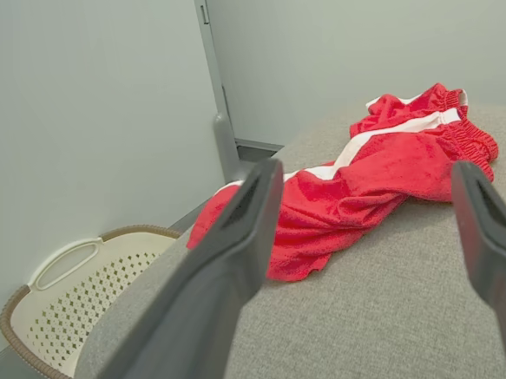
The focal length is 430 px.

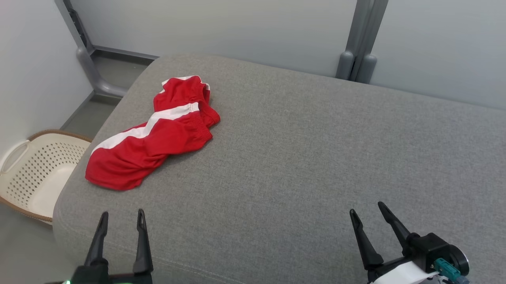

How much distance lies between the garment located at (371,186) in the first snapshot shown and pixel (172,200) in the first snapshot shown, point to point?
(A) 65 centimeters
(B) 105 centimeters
A
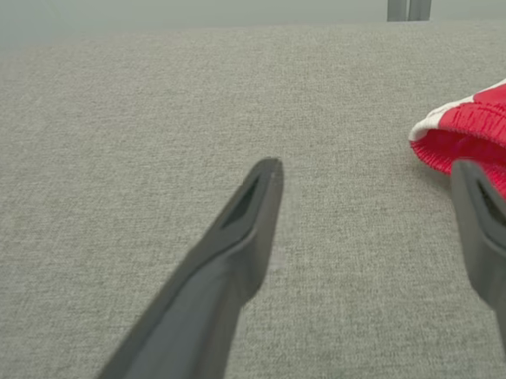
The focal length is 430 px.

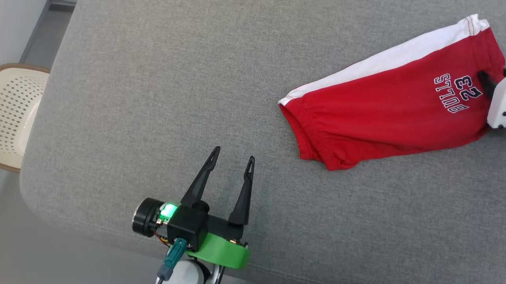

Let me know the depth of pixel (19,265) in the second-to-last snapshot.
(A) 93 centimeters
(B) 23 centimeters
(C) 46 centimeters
B
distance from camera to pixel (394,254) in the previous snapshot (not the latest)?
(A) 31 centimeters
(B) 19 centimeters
B
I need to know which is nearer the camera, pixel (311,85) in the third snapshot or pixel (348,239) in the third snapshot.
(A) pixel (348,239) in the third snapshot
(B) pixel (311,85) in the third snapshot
A
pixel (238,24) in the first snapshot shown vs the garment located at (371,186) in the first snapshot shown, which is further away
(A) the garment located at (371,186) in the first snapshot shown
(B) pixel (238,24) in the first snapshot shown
B
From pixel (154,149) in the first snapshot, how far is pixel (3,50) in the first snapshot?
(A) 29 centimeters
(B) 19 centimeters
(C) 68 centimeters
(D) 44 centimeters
A
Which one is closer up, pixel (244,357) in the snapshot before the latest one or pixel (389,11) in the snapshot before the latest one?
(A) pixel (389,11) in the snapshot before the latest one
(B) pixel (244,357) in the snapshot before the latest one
B
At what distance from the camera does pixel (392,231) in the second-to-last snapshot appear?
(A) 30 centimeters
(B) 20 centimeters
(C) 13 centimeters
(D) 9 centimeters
B
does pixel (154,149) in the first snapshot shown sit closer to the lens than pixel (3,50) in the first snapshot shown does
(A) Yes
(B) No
B
